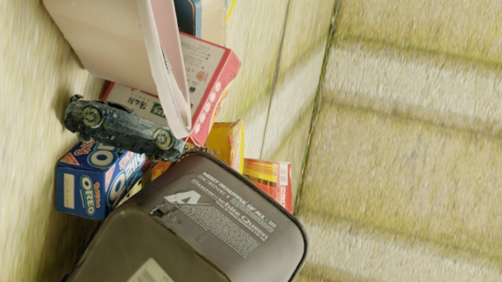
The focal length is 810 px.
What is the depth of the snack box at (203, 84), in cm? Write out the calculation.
Edges: (107, 84), (208, 135)
Real span ≈ 12.1 cm
Apparent span = √((208 - 107)² + (135 - 84)²) = 113 px
Distance from the camera = focal length · real span / apparent span = 810 · 12.1 / 113 = 86.7 cm
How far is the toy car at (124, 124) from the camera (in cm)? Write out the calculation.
Edges: (63, 112), (184, 145)
Real span ≈ 12.2 cm
Apparent span = √((184 - 63)² + (145 - 112)²) = 125 px
Distance from the camera = focal length · real span / apparent span = 810 · 12.2 / 125 = 79.1 cm
